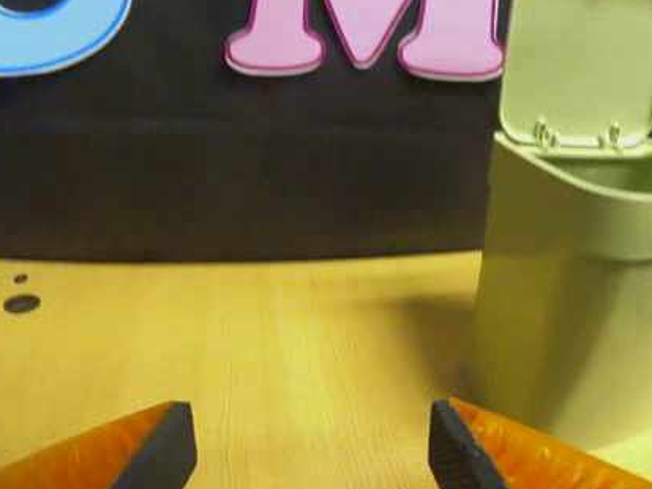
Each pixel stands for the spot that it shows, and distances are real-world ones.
Determine the distance from the point at 220,172 to the point at 7,2. Roughly is fine. Answer: 353mm.
Which is the far one, the point at 326,7 or the point at 120,459? Answer: The point at 326,7.
From the camera, how far is the point at 220,172? Roughly is fine. Answer: 605mm.
Work out which of the point at 10,185 and the point at 510,223 is closer to the camera. Answer: The point at 510,223.
Let me know the depth of the point at 13,366. Roughly is fine. Answer: 443mm.
How far does the camera sit from the point at 7,2? Roughly is fine. Answer: 418mm.
Taking depth into account, what's the distance between the point at 10,185 and the point at 13,366? Roughly is fine. Answer: 274mm.
